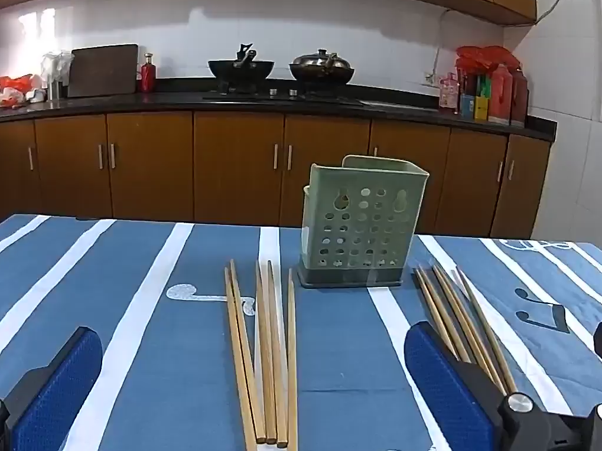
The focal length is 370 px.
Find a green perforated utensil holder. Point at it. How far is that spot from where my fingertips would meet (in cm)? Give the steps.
Where the fingertips would meet: at (252, 318), depth ≈ 13.1 cm
Green perforated utensil holder: at (361, 206), depth ≈ 38.0 cm
Forward = object depth - fingertip depth = 38.0 - 13.1 = 24.9 cm
Right of the fingertips ≈ 11.6 cm
Down from the fingertips ≈ -5.3 cm
Straight-line distance = √(forward² + right² + down²) = √(24.9² + 11.6² + (-5.3)²) = 28.0 cm
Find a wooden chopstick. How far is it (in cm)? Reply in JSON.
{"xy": [233, 320], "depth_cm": 34.3}
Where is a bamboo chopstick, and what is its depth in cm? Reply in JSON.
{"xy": [292, 329], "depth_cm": 33.6}
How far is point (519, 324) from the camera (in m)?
0.332
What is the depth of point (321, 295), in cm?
40.2
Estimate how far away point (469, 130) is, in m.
1.502
